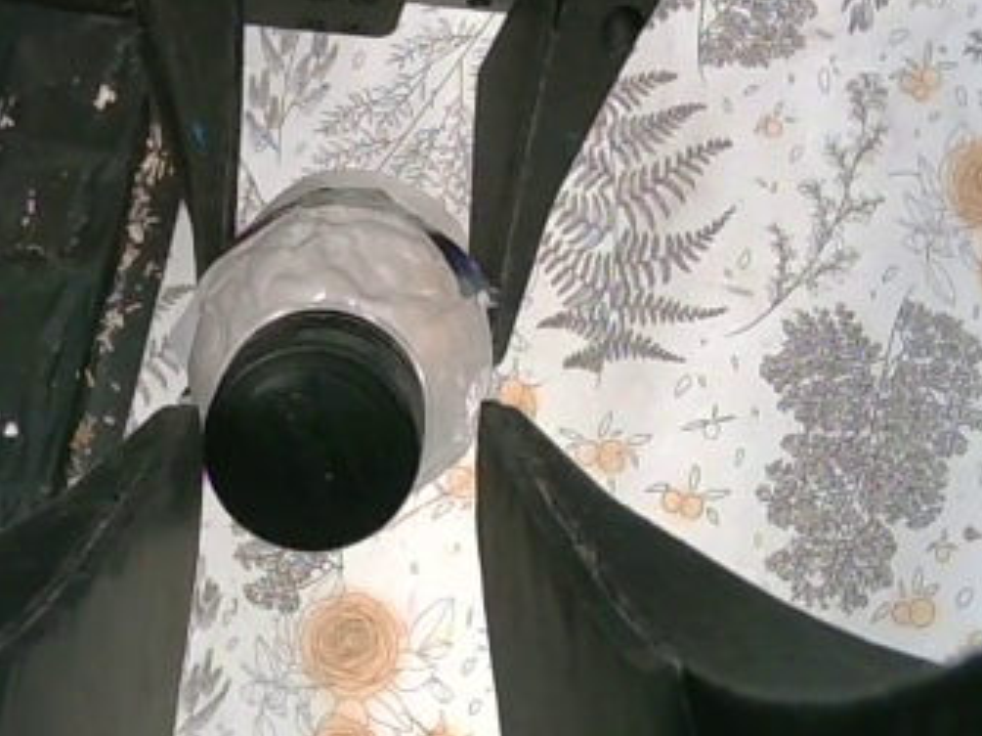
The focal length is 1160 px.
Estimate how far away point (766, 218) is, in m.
0.481
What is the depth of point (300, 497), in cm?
15.2
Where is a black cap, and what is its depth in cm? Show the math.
Position in the image: (320, 403)
Endpoints: (315, 312), (315, 549)
Size in pixels = 549 − 312 = 237 px
Actual size ≈ 3.2 cm
Distance = focal length × actual size ÷ size in pixels = 1160 × 3.2 ÷ 237 = 15.7 cm
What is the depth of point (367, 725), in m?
0.449
